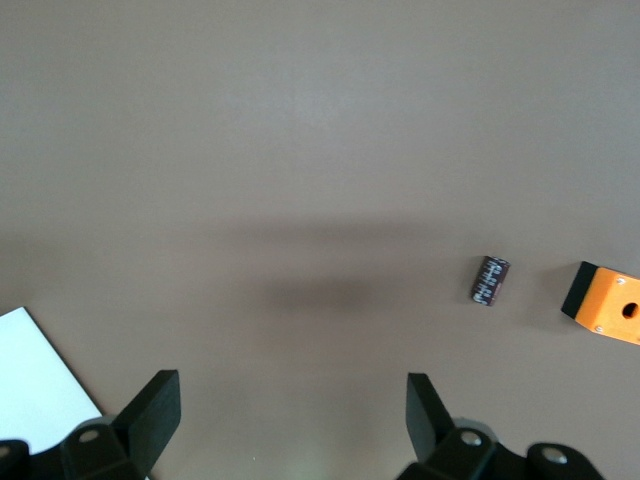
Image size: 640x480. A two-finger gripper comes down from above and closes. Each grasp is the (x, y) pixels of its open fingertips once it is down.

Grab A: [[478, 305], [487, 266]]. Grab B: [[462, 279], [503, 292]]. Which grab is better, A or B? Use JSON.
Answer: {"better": "B", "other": "finger_hits_object"}

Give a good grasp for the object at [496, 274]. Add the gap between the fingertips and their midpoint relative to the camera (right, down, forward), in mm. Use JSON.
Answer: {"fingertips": [[464, 267], [507, 289]], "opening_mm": 68, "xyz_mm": [217, 49, 512]}

